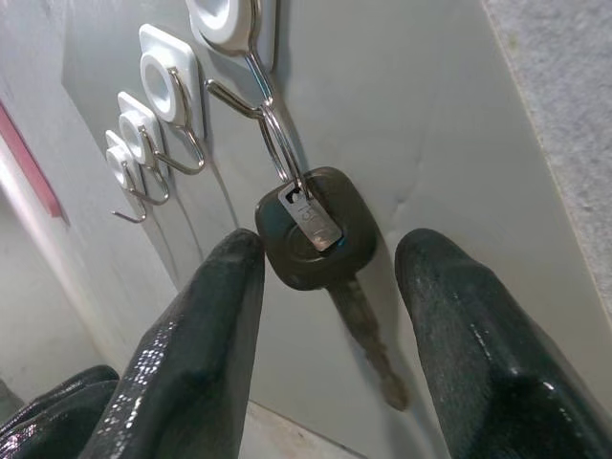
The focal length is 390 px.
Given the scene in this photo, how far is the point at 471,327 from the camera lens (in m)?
0.06

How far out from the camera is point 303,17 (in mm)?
102

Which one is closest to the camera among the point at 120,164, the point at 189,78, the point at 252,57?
the point at 252,57

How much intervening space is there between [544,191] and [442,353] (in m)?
0.04

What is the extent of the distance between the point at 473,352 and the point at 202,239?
0.18m

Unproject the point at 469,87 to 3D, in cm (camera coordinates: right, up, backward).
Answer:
(3.4, 2.8, -8.0)

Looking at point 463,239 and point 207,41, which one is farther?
point 207,41

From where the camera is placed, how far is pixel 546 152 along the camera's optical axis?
76 millimetres

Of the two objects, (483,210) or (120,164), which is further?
(120,164)

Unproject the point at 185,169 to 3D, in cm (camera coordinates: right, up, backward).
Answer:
(-6.0, 2.8, -19.6)

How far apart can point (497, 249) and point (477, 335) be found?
0.03m

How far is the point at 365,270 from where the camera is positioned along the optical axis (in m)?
0.12

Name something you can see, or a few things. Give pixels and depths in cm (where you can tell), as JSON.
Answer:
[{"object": "key", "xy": [316, 235], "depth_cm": 10.6}, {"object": "hook", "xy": [236, 101]}]

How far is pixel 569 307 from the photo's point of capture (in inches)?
3.28

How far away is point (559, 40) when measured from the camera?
0.07 m

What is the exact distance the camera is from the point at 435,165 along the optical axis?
93mm

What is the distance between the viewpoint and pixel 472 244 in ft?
0.30

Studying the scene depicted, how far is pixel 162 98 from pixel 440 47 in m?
0.13
